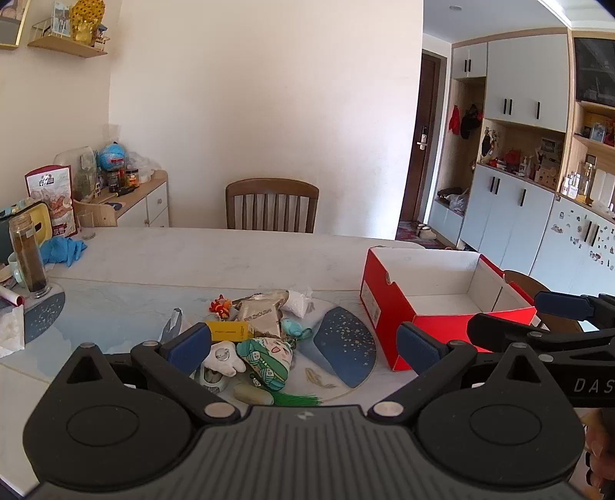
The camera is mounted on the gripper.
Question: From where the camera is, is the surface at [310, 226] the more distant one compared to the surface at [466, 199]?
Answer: no

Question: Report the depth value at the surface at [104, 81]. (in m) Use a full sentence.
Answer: The surface at [104, 81] lies at roughly 0.98 metres from the camera.

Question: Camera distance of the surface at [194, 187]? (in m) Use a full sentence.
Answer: The depth at the surface at [194, 187] is 1.39 metres.

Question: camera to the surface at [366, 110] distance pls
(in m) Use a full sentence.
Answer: From the viewpoint of this photo, the surface at [366, 110] is 1.33 metres away.

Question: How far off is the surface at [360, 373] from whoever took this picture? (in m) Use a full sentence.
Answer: The estimated depth of the surface at [360, 373] from the camera is 0.39 metres.

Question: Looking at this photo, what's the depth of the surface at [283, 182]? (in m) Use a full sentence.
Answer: The distance from the camera to the surface at [283, 182] comes out to 1.37 metres.

